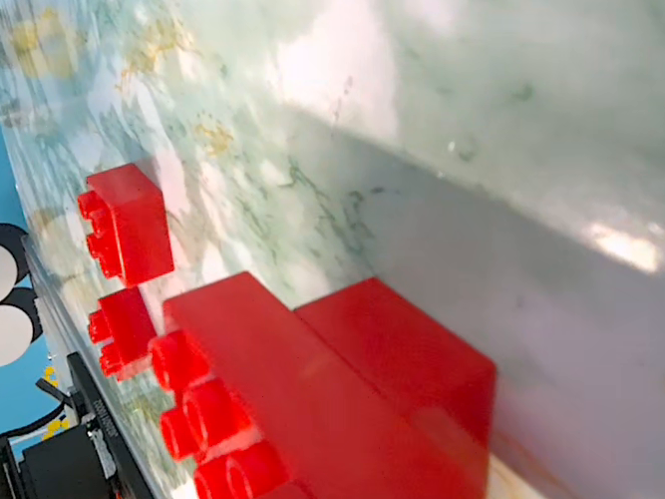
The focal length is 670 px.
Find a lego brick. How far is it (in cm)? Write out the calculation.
Pixel: (125, 213)
Opposite edges: (113, 169), (138, 284)
Size in the image = √((138 − 113)² + (284 − 169)²) = 118 px
Physical size ≈ 3.9 cm
Distance from the camera = focal length × physical size / size in the image = 670 × 3.9 / 118 = 22.1 cm
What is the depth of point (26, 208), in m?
0.577
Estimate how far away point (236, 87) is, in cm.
15.0
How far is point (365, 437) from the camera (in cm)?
9.0
